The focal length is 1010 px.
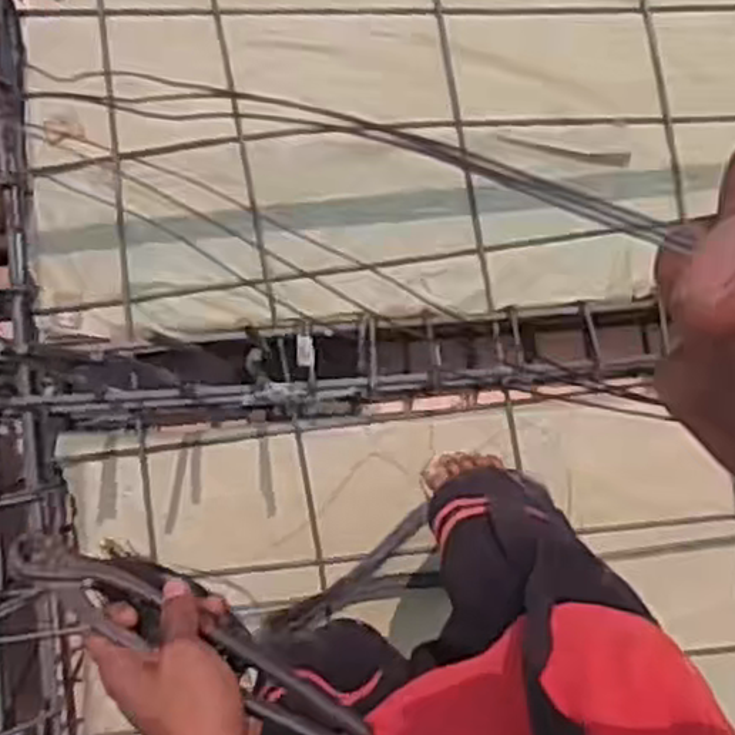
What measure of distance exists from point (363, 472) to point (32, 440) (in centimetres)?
41.6

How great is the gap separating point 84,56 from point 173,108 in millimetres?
131

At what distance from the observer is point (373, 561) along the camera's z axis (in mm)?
1300

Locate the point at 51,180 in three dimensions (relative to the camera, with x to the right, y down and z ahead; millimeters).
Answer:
(-418, -249, 1353)

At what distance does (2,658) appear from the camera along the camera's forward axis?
1289 mm

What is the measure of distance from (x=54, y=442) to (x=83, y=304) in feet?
0.602

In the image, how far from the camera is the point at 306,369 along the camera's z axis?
1279mm

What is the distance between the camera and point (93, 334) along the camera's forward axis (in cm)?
132.1

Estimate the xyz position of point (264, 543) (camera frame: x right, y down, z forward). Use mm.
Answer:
(-133, 227, 1311)

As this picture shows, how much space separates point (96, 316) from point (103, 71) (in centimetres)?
33.4

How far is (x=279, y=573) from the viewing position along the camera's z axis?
1.307m

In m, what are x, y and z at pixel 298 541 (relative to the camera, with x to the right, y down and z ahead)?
(-0.089, 0.226, 1.309)

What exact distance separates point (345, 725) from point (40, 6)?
113.0 centimetres

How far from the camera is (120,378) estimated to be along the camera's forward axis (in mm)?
1315

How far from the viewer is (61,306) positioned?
131.8 cm

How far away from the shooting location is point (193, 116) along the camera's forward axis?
4.600 feet

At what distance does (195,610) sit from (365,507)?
756mm

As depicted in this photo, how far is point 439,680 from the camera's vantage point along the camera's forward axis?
561 mm
